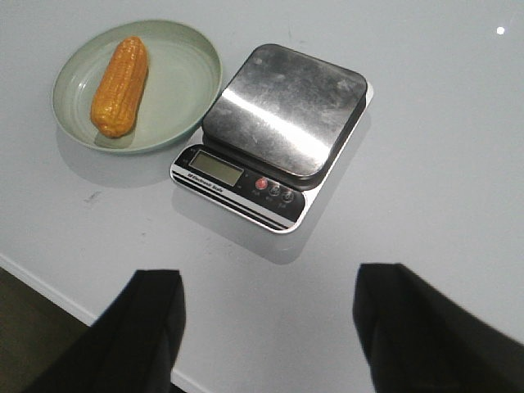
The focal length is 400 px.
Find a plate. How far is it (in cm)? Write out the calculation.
Position in the image: (184, 75)
Edge pixels: (55, 114), (220, 60)
Apparent span = √((220 − 55)² + (114 − 60)²) = 174 px
Actual span ≈ 19.4 cm
Distance = focal length × actual span / apparent span = 400 × 19.4 / 174 = 44.6 cm
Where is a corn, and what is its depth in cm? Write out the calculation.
Position in the image: (117, 97)
Edge pixels: (101, 81), (142, 91)
Apparent span = √((142 − 101)² + (91 − 81)²) = 42 px
Actual span ≈ 4.5 cm
Distance = focal length × actual span / apparent span = 400 × 4.5 / 42 = 42.9 cm
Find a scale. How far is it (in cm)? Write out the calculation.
Position in the image: (264, 149)
Edge pixels: (217, 99), (332, 165)
Apparent span = √((332 − 217)² + (165 − 99)²) = 133 px
Actual span ≈ 14.0 cm
Distance = focal length × actual span / apparent span = 400 × 14.0 / 133 = 42.1 cm
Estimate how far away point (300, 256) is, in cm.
37.5
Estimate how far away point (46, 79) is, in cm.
51.6
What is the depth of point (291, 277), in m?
0.367
